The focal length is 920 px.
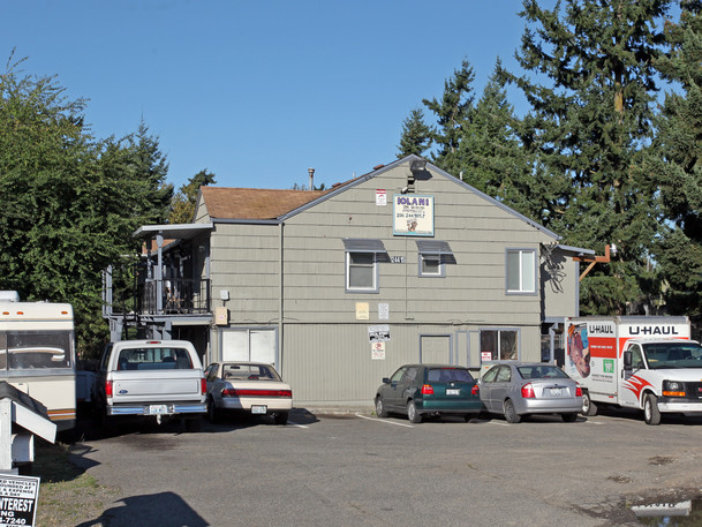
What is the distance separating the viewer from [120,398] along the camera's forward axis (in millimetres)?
16759

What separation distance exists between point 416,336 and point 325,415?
5.18m

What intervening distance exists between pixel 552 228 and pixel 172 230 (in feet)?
65.4

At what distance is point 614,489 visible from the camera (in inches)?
458

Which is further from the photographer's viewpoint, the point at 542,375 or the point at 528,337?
the point at 528,337

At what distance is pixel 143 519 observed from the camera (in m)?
9.47

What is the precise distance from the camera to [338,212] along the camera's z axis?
2785 centimetres

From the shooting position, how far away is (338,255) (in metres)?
27.8

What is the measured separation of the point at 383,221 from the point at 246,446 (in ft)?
45.2

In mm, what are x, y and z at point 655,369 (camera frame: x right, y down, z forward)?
(6972, 2430, 20930)

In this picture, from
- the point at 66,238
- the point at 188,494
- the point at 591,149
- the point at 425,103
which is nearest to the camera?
the point at 188,494

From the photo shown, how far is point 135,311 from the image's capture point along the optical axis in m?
29.2

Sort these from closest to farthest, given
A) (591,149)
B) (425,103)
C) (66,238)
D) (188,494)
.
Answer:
(188,494), (66,238), (591,149), (425,103)

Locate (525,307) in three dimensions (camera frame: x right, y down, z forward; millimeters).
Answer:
(5569, 1401, 29250)

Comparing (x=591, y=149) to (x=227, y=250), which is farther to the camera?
(x=591, y=149)

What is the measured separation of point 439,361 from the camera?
93.4 ft

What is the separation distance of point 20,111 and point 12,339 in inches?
394

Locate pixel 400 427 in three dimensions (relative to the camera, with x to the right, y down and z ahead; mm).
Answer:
(1096, 3619, 20228)

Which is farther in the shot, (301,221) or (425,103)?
(425,103)

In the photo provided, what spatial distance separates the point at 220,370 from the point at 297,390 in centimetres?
645

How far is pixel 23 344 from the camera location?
52.2 feet

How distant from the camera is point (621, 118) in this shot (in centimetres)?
4143

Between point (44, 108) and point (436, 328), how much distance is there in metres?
13.1
